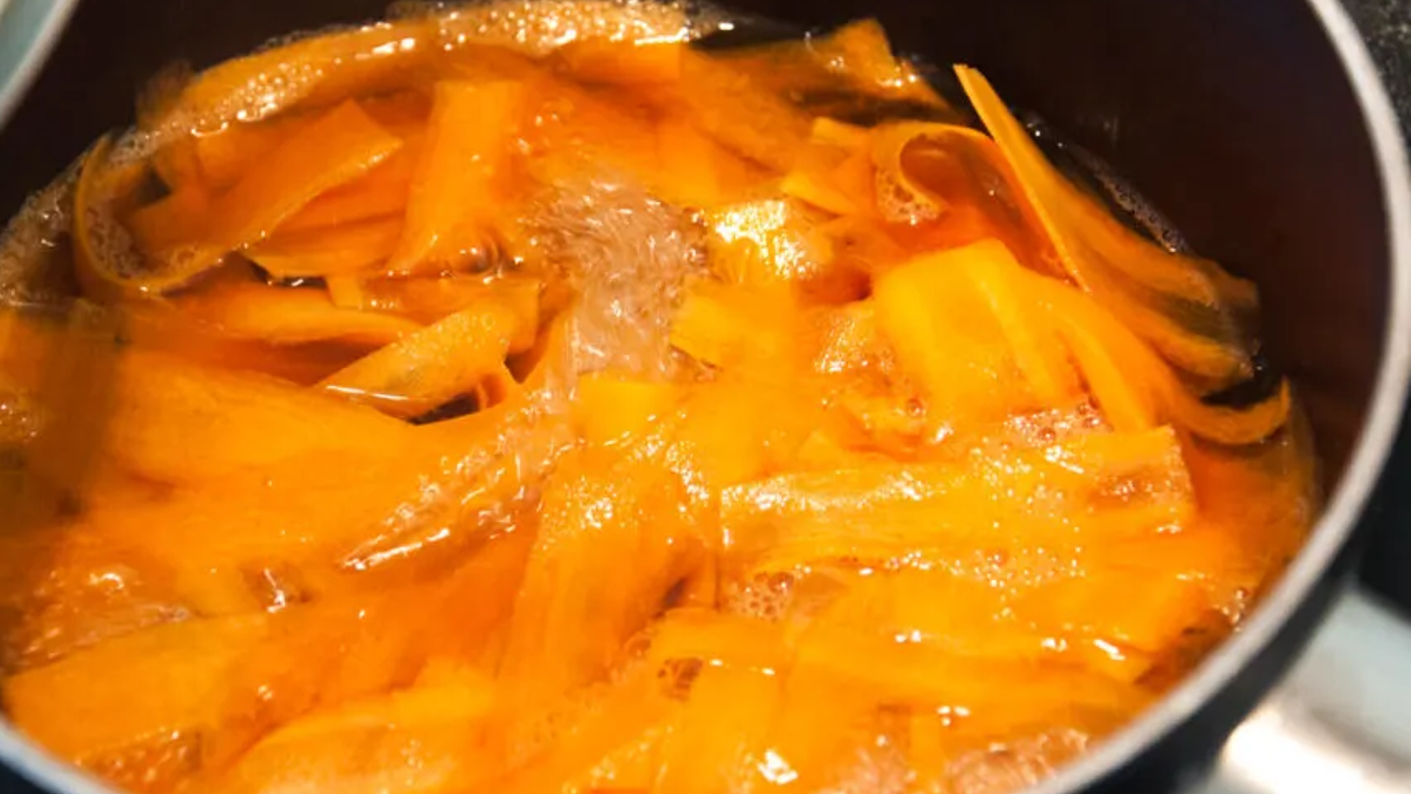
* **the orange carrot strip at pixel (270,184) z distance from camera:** 31.1 centimetres
